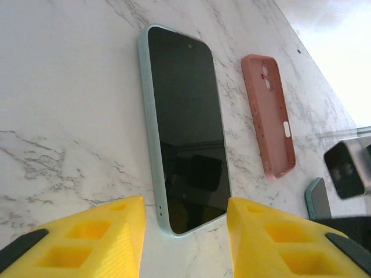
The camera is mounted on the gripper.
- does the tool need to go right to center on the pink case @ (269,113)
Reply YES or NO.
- YES
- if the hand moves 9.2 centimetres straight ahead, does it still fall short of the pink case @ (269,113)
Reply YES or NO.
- YES
